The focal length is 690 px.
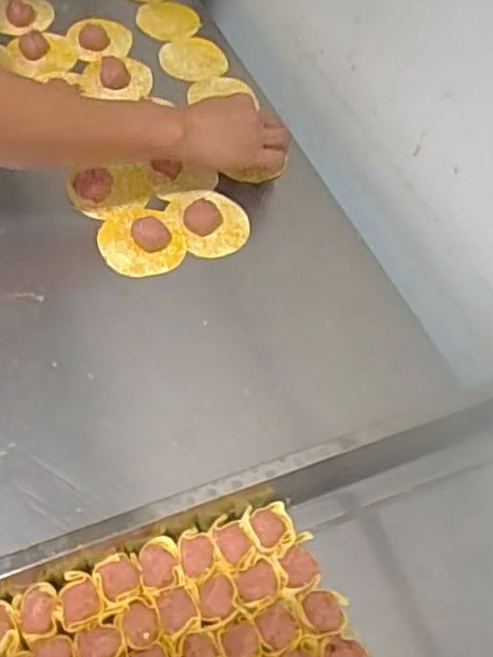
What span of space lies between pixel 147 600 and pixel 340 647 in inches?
5.03

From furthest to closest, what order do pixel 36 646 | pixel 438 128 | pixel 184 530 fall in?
pixel 438 128, pixel 184 530, pixel 36 646

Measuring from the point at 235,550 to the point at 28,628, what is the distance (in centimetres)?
14.8

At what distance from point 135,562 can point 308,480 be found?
140 millimetres

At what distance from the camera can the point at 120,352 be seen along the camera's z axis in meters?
0.585

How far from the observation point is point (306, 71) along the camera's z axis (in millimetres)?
823

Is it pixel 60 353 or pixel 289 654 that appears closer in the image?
pixel 289 654

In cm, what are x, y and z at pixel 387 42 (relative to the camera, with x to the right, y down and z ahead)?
(13.1, -27.6, 68.5)

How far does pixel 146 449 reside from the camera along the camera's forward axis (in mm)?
541

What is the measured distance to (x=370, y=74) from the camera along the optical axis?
71.2cm

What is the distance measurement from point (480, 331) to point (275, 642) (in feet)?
1.145

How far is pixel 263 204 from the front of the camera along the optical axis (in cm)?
72.1

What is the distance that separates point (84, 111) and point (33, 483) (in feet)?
0.976

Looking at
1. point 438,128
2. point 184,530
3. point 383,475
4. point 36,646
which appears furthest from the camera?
point 438,128

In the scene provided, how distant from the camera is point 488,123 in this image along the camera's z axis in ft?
1.975

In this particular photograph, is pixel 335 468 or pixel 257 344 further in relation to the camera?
pixel 257 344

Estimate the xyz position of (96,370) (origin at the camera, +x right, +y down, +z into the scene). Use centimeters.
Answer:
(-12.8, 3.5, 57.1)

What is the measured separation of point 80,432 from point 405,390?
267 mm

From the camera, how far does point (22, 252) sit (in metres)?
0.627

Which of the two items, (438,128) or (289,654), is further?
(438,128)

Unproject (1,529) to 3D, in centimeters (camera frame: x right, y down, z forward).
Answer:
(-18.0, 14.7, 48.7)

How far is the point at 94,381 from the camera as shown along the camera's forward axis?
56.4 centimetres

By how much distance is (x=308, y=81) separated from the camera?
82.0 centimetres
